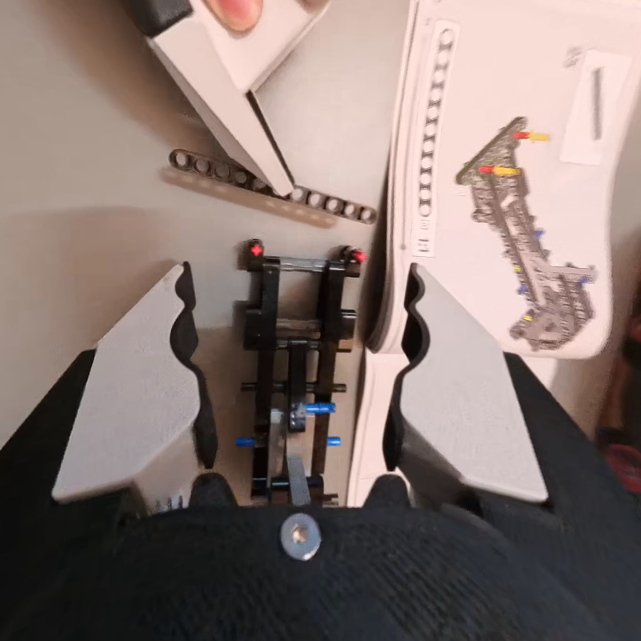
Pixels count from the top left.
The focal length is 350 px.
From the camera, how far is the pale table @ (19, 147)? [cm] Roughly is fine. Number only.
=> 14
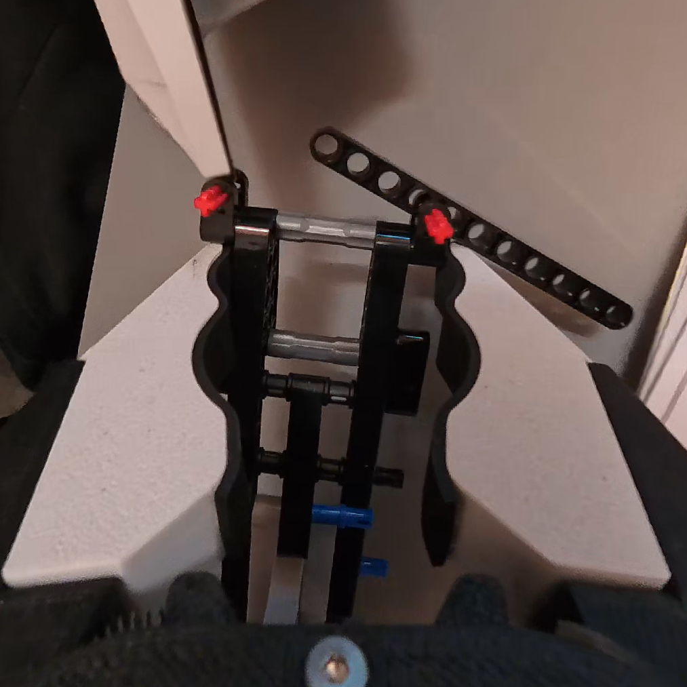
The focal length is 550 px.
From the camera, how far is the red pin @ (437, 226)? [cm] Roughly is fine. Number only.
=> 12
